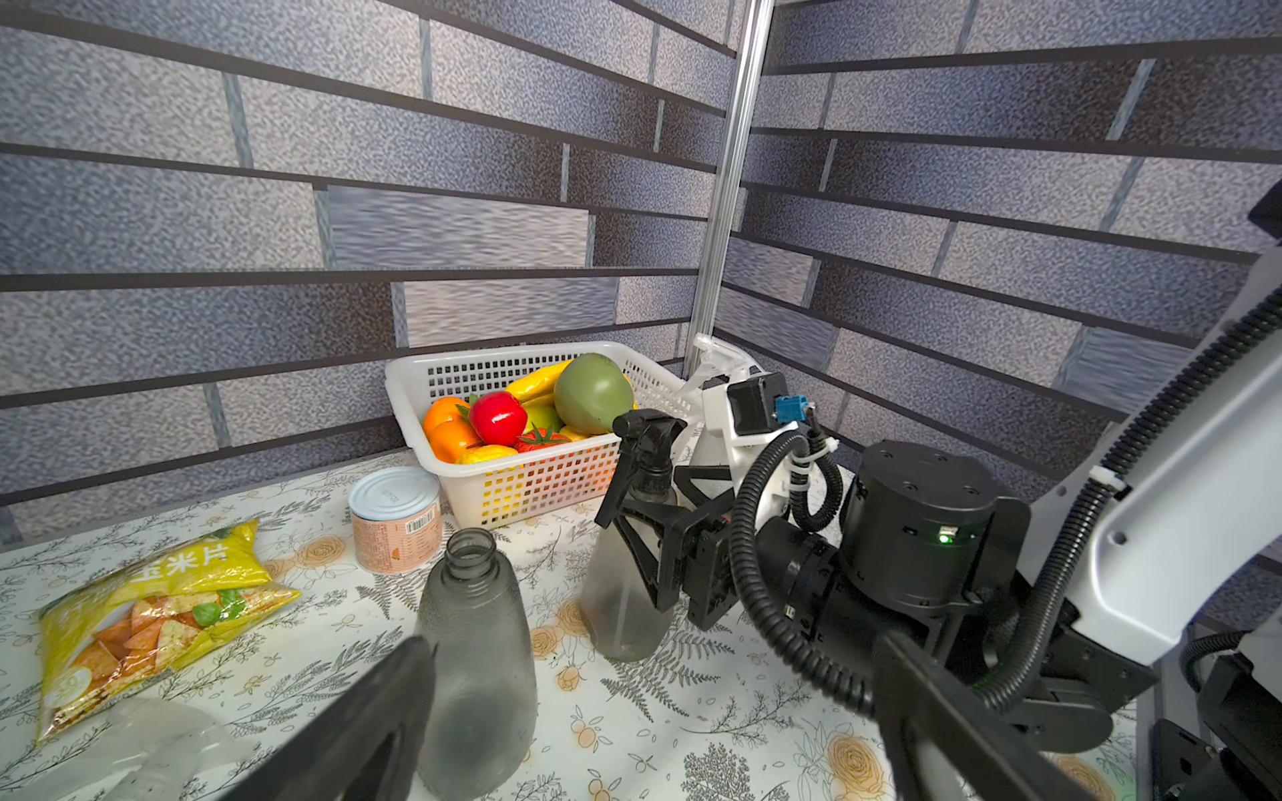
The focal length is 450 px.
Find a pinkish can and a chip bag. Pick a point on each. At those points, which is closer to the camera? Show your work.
Pinkish can: pixel (394, 498), depth: about 41.4 cm
Chip bag: pixel (127, 629), depth: about 29.5 cm
Comparison: 29.5 < 41.4
Closer: chip bag
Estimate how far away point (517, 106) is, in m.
0.576
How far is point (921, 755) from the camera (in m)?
0.078
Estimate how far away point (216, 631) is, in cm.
31.4
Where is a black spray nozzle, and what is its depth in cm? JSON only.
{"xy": [648, 429], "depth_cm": 32.0}
